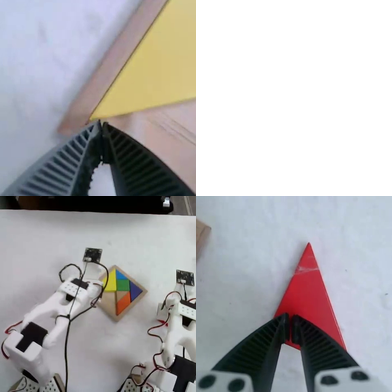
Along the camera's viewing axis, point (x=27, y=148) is 13.0 cm out.
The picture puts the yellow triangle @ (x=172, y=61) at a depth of 12.8 cm.
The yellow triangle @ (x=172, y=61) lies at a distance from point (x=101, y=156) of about 5.9 cm.
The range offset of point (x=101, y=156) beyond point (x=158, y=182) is 3.1 cm.
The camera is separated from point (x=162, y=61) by 12.8 cm.
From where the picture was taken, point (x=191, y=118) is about 13.2 cm away.
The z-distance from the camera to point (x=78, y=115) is 13.0 cm.
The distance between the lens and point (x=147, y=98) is 12.8 cm.
